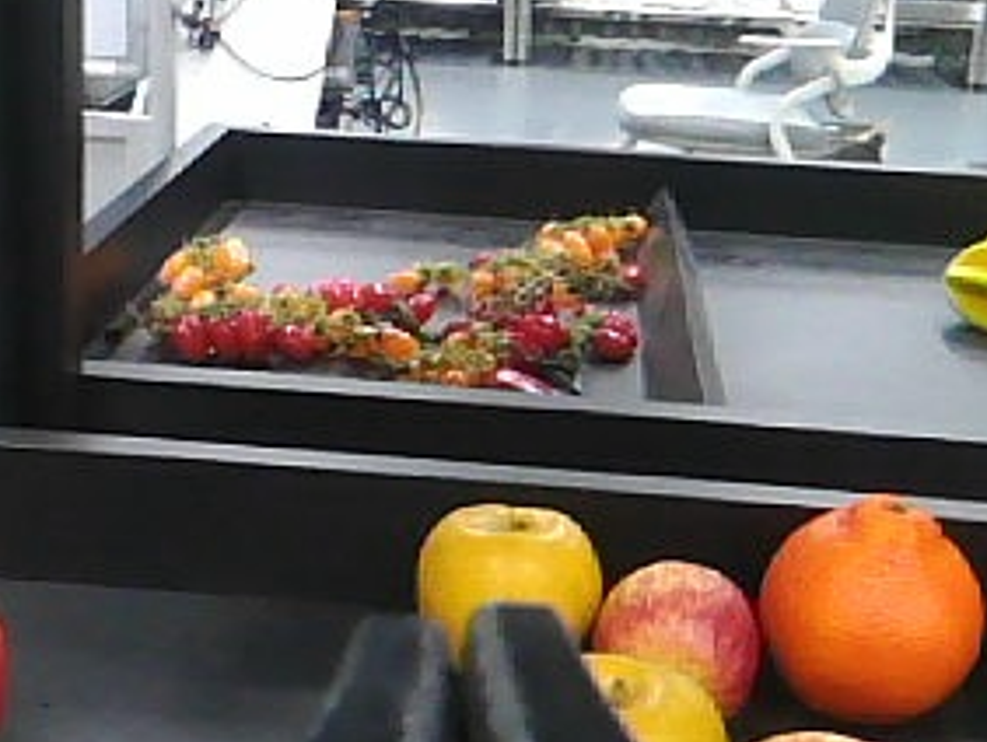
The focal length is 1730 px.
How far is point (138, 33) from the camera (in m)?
1.470
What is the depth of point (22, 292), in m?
0.857
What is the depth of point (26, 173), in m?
0.844
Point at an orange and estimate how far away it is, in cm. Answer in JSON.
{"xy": [873, 610], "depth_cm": 71.6}
